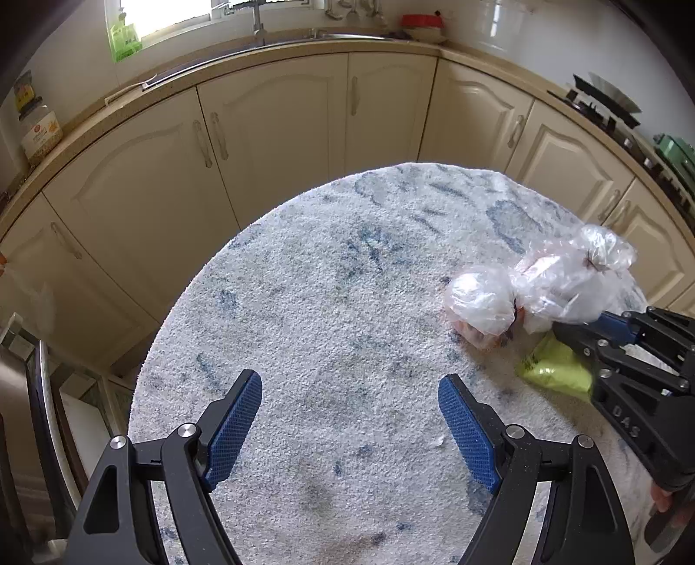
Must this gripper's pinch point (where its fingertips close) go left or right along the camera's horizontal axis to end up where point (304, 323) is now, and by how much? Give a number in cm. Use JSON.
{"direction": "left", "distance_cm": 2.7}

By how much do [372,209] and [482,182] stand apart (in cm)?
14.4

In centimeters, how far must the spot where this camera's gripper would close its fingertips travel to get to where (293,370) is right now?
3.8

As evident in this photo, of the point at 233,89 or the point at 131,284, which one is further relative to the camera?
the point at 131,284

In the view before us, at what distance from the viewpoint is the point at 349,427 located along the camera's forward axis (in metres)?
0.137

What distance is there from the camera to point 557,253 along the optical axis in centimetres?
14.7

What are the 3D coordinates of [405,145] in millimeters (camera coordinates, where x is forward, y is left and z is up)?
(964, -235, 652)

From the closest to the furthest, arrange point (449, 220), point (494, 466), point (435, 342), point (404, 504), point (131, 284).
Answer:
point (494, 466) → point (404, 504) → point (435, 342) → point (449, 220) → point (131, 284)

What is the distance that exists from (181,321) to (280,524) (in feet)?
0.478

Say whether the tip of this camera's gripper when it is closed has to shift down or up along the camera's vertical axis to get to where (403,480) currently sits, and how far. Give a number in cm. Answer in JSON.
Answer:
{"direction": "down", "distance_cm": 6.1}

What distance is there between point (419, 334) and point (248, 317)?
110 millimetres

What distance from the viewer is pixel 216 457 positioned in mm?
66

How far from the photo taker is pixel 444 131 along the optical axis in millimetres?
886

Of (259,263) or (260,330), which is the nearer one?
(260,330)

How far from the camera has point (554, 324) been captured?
0.136 metres

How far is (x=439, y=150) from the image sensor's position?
38.08 inches

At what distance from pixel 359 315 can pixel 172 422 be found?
140 millimetres

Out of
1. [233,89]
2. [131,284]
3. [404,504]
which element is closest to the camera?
[404,504]

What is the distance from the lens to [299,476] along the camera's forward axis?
0.122 metres

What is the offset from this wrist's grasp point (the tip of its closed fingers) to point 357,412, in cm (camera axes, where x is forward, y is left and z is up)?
(1.0, -0.5, -2.5)

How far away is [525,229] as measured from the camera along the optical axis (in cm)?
21.8

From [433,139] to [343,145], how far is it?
449 millimetres

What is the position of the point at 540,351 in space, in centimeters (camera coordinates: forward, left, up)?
(14.8, -13.1, -3.3)

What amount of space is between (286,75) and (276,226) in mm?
581

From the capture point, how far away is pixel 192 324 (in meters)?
0.164

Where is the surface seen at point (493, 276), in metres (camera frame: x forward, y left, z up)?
(0.150, -0.090, 0.017)

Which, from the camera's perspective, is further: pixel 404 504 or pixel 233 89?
pixel 233 89
